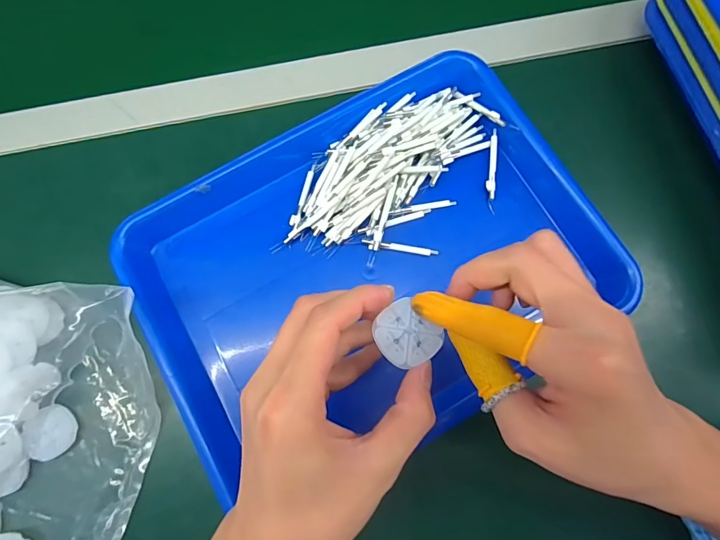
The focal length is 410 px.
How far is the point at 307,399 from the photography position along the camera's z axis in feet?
0.57

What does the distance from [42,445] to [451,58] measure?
0.42 meters

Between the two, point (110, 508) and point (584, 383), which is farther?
point (110, 508)

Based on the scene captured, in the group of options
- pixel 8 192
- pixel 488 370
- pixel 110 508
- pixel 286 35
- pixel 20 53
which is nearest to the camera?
pixel 488 370

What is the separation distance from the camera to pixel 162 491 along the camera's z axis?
0.29 metres

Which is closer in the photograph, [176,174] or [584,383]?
[584,383]

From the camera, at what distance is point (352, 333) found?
0.23m

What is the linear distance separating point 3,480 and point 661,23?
1.977 ft

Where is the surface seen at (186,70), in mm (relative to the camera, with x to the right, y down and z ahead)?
(-354, -406, 824)

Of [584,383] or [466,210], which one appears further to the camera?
[466,210]

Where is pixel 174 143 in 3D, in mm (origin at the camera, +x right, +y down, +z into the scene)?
(-162, -110, 353)

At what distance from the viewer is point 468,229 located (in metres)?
0.32

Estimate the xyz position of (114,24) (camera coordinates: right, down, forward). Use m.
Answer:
(-0.411, -0.411, 0.679)

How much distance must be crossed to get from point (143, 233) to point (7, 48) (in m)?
0.51

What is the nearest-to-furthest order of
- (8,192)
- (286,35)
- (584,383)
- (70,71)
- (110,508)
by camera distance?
(584,383), (110,508), (8,192), (70,71), (286,35)

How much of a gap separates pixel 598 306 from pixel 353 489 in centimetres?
14.1

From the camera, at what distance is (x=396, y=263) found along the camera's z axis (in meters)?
0.32

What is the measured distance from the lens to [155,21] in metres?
0.74

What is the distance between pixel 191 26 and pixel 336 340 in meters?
0.90

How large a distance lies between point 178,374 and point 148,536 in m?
0.12

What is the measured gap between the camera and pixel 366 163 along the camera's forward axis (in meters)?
0.31

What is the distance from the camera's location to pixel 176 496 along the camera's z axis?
0.29 metres

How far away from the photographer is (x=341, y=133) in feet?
1.09
